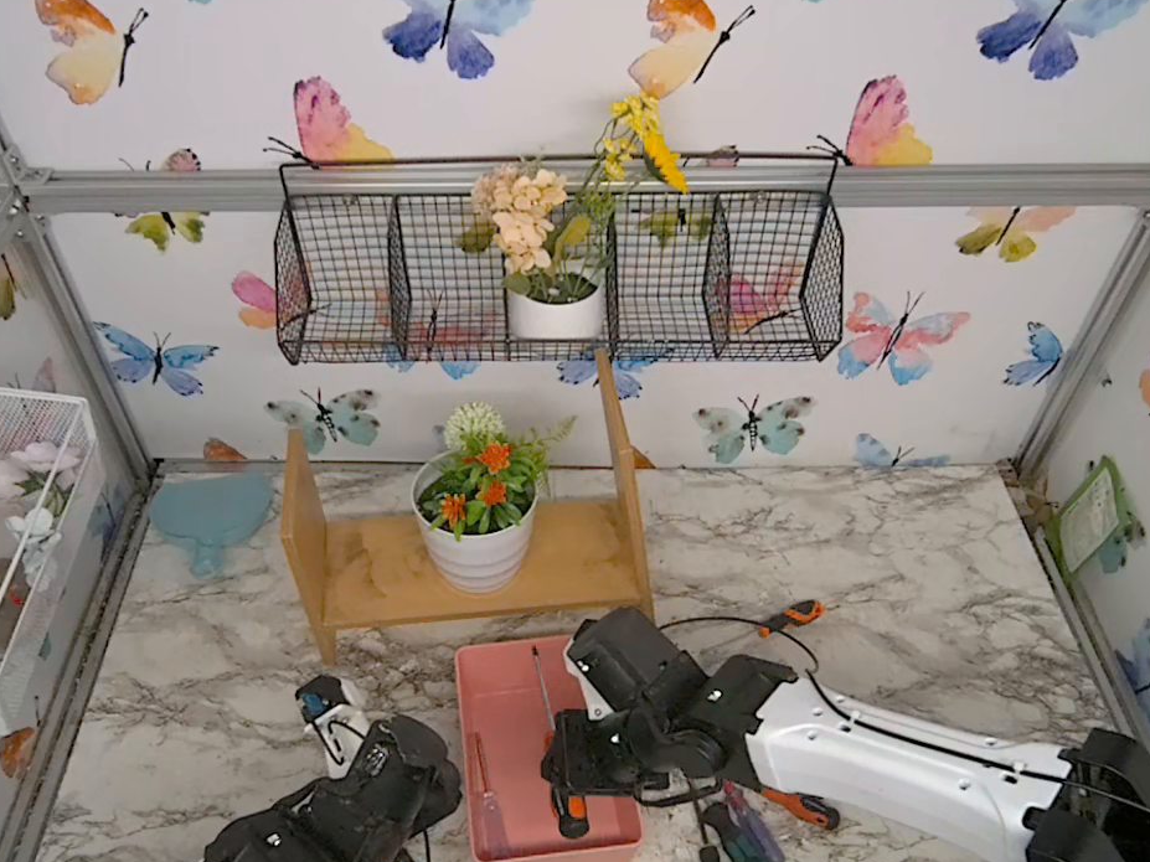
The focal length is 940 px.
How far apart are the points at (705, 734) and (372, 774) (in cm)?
22.0
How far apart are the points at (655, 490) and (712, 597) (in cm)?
18.2
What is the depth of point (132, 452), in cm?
122.4
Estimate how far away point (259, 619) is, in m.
1.083
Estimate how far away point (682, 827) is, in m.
0.926
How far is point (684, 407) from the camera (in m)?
1.192
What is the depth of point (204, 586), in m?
1.107
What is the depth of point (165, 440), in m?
1.249
